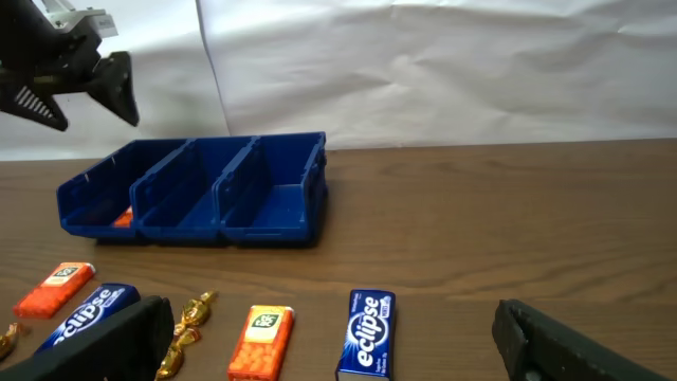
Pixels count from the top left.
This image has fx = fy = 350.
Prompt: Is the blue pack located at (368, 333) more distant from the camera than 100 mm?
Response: yes

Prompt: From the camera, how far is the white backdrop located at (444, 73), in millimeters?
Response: 539 mm

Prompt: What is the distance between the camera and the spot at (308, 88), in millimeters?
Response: 572 mm

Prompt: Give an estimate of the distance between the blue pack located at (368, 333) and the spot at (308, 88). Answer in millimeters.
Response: 425 mm

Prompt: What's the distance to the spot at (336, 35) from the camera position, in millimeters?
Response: 525 mm

